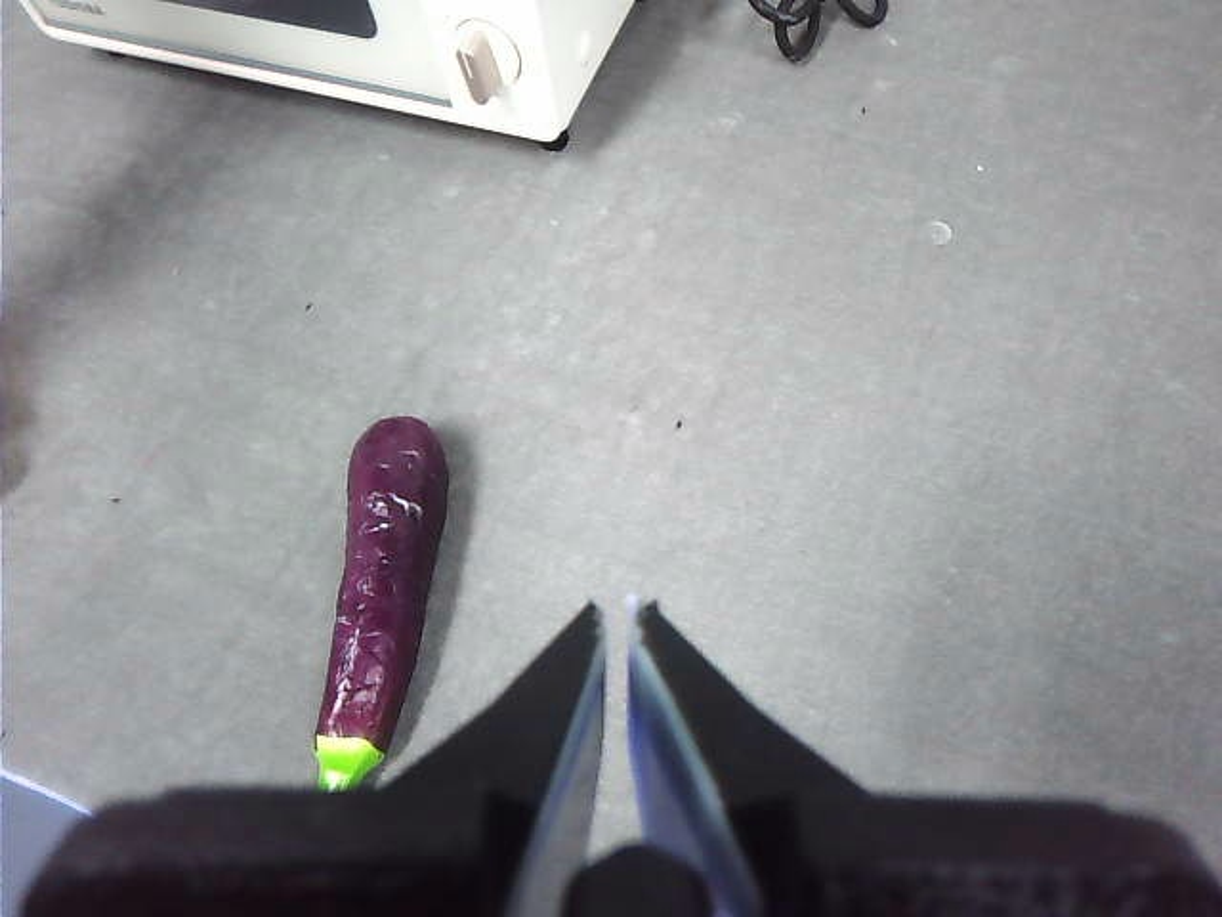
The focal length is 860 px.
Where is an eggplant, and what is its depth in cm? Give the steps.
Position in the image: (396, 469)
Edge pixels: (338, 599), (425, 610)
Size in pixels = √((425 - 338)² + (610 - 599)²) = 88 px
Real size ≈ 3.6 cm
Depth = focal length · real size / size in pixels = 860 · 3.6 / 88 = 35.2 cm
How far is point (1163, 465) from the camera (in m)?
0.389
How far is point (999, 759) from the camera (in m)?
0.338
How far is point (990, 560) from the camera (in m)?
0.375
